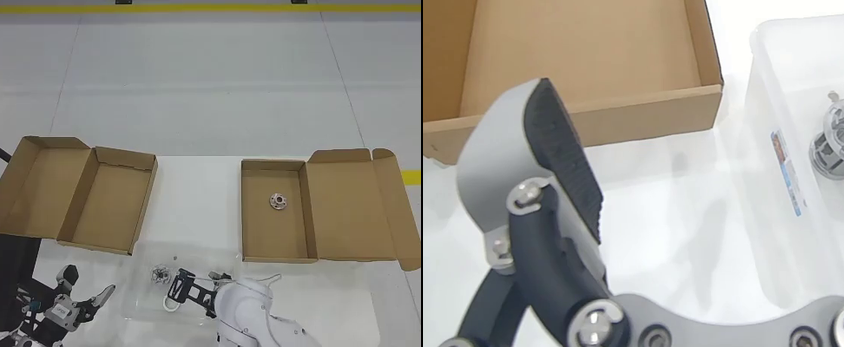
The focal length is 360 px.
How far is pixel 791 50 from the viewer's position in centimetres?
26.2

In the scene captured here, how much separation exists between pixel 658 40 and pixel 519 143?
27.8 cm

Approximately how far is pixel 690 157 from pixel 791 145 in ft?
0.355

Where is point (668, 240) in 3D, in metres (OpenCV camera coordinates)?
(0.027, 0.050, 0.293)

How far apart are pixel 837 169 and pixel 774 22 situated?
0.435 ft

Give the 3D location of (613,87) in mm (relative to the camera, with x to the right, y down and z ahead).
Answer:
(-19, -77, 330)

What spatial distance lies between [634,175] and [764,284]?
0.429 ft

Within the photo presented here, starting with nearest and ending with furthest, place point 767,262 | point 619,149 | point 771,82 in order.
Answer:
point 771,82 → point 767,262 → point 619,149

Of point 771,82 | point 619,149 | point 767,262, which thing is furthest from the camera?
point 619,149

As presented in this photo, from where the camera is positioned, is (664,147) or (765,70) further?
(664,147)

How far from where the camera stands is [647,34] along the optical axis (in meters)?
0.342

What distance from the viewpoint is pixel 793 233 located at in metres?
0.272

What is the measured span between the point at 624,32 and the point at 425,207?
0.219 meters

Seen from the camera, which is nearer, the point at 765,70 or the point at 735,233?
the point at 765,70

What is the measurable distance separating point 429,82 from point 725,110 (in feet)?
0.788

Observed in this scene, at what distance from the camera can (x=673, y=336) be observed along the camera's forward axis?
6.9 cm

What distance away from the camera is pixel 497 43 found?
349 mm

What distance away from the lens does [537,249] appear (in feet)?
0.277

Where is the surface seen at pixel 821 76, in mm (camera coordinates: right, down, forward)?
(176, -88, 307)

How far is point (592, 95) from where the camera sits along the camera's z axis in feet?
1.077

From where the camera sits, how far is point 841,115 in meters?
0.255

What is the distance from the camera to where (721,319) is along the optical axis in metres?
0.276

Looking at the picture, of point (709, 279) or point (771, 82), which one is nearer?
point (771, 82)
